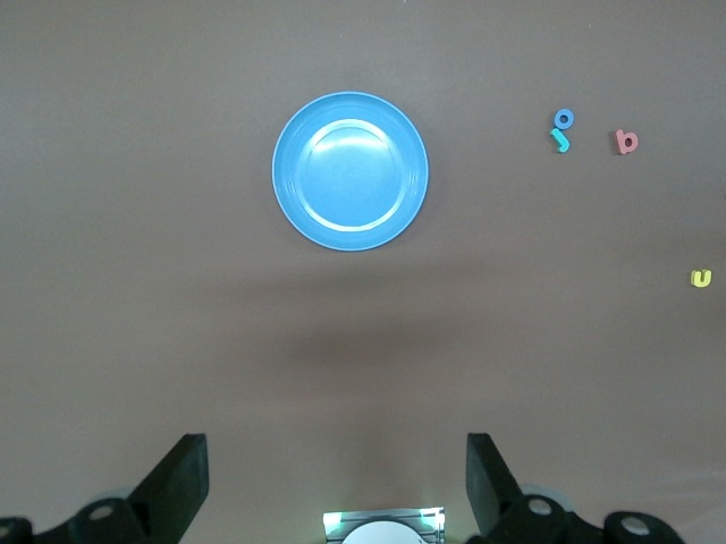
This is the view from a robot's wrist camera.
Give the pixel coordinates of the blue plate.
=> (x=352, y=170)
Find the distance between point (x=641, y=30) and the camera.
=> approximately 54.5 centimeters
What depth would a depth sensor at the camera report for point (x=470, y=448)?
=> approximately 15.1 centimeters
